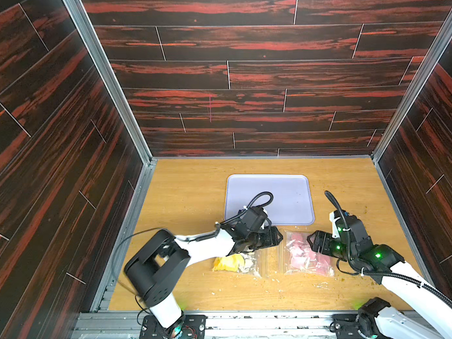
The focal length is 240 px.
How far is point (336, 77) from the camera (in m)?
0.912
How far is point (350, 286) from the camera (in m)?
0.835
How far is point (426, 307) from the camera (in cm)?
47.0
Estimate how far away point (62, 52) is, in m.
0.696
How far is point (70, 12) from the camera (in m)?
0.731
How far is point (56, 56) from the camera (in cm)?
68.5
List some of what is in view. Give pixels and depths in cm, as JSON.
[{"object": "aluminium front base rail", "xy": [231, 332], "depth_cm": 75.6}]
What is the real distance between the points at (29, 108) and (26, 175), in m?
0.170
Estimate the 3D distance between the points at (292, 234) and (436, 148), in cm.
60.1
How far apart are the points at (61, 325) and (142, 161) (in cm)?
75.1
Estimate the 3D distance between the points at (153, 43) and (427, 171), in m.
1.088
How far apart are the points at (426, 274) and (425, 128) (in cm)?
55.6
